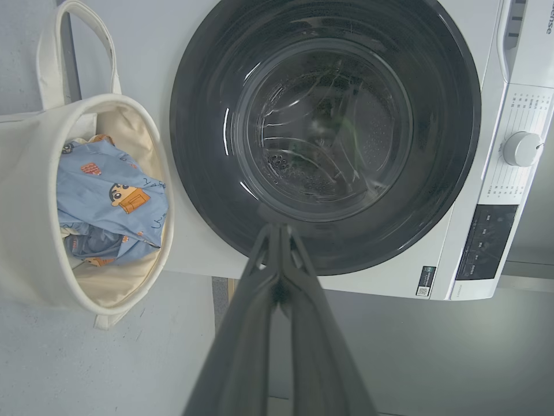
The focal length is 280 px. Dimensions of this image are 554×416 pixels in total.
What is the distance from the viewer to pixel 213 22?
400mm

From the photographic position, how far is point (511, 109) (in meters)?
0.415

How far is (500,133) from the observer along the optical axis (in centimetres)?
42.7

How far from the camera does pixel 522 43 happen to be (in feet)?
1.259

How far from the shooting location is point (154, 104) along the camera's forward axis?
0.479m

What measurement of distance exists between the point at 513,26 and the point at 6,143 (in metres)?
0.668

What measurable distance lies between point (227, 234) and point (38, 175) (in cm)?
27.8

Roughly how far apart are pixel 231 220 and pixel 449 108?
0.387 m

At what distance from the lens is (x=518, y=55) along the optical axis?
0.389 metres

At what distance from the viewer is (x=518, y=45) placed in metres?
0.385

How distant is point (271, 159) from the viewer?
511 mm

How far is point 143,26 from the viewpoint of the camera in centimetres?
44.5

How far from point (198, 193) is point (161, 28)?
271mm

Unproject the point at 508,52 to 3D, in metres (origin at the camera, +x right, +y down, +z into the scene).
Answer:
(0.344, -0.231, 0.389)

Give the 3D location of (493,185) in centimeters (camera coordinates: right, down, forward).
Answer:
(36.6, -3.7, 45.7)

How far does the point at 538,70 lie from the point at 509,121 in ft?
0.272

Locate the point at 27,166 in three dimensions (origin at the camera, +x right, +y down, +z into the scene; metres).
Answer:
(-0.252, -0.042, 0.285)
